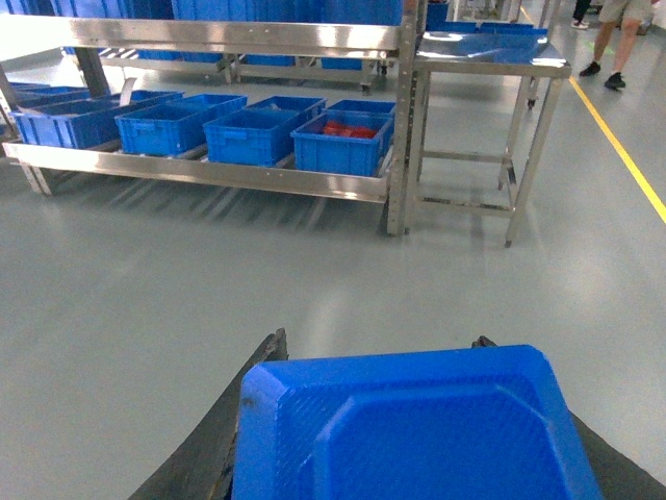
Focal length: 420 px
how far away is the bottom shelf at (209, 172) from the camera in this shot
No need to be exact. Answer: roughly 72 in
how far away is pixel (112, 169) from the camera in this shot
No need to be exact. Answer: roughly 76 in
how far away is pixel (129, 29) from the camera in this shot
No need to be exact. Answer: roughly 60 in
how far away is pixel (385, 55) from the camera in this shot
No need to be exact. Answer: roughly 54 in
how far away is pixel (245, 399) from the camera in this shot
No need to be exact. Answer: roughly 3 in
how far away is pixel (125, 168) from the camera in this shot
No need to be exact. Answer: roughly 75 in
